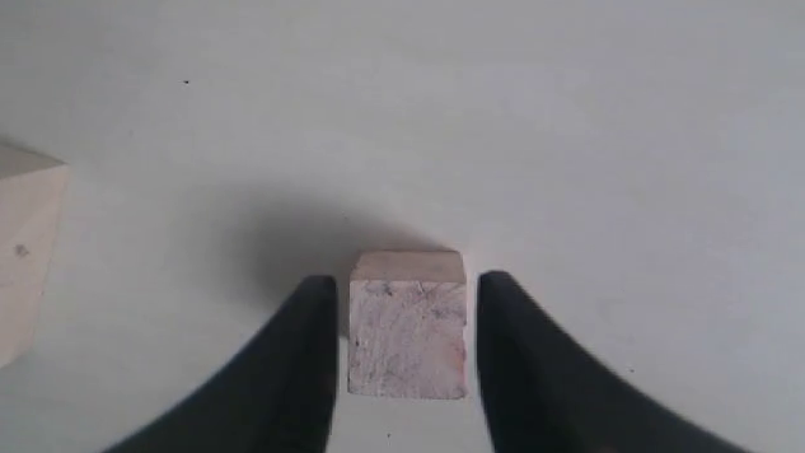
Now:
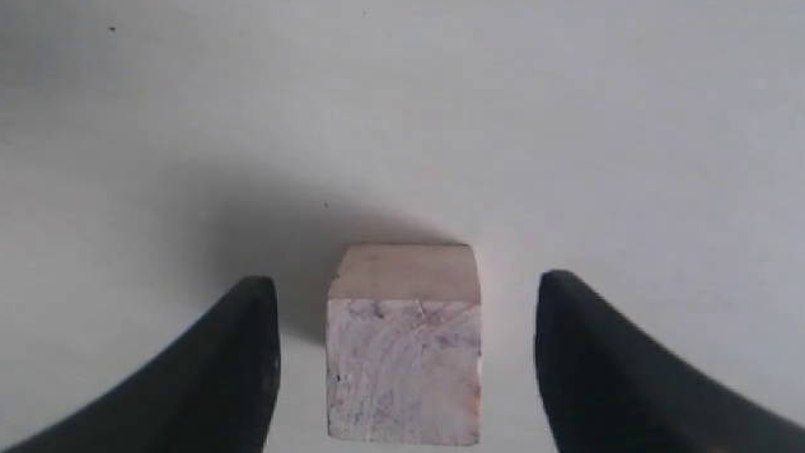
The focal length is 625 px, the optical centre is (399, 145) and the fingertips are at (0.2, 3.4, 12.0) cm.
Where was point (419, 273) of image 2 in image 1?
[418, 265]
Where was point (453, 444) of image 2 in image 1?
[445, 398]
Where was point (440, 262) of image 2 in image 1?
[435, 260]
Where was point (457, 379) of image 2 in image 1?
[447, 344]
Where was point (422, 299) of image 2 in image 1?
[421, 281]
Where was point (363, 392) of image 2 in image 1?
[375, 355]
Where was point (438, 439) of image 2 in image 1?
[433, 394]
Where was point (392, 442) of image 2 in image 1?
[397, 396]
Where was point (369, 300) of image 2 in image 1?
[381, 281]
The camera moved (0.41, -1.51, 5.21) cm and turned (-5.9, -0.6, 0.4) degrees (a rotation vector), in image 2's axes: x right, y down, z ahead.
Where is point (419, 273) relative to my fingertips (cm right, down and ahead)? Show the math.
Match in image 1: (418, 265)
Lens distortion: small
With the camera's turn undone = (418, 265) rotated by (5.9, 0.6, -0.4) degrees = (425, 199)
Parallax in y = 199 - 273 = -74 px
Pixels from centre = 199 - 145 = 54 px
Depth = (focal length * move down - pixels from centre * move ahead) / parallax = (625 * (-1.51) - 54 * 5.21) / (-74) = (-943.75 - 281.34) / (-74) = -1225.09 / (-74) = 16.6 cm
Right of the camera = (x - centre x) * depth / focal length = (419 - 399) * 16.6 / 625 = 0.5 cm
Down from the camera = (y - centre y) * depth / focal length = (273 - 145) * 16.6 / 625 = 3.4 cm
From the fingertips = (right, down, depth) - fingertips = (0.5, 3.4, 16.6) - (0.2, 3.4, 12.0) = (0.3, 0.0, 4.6) cm
Between the fingers? no
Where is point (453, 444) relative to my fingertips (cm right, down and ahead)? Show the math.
Match in image 1: (445, 398)
Lens distortion: small
With the camera's turn undone = (445, 398) rotated by (5.9, 0.6, -0.4) degrees = (451, 326)
Parallax in y = 326 - 444 = -118 px
Pixels from centre = 326 - 145 = 181 px
Depth = (focal length * move down - pixels from centre * move ahead) / parallax = (625 * (-1.51) - 181 * 5.21) / (-118) = (-943.75 - 943.01) / (-118) = -1886.76 / (-118) = 16.0 cm
Right of the camera = (x - centre x) * depth / focal length = (453 - 399) * 16.0 / 625 = 1.4 cm
Down from the camera = (y - centre y) * depth / focal length = (444 - 145) * 16.0 / 625 = 7.7 cm
From the fingertips = (right, down, depth) - fingertips = (1.4, 7.7, 16.0) - (0.2, 3.4, 12.0) = (1.2, 4.3, 4.0) cm
Between the fingers? no
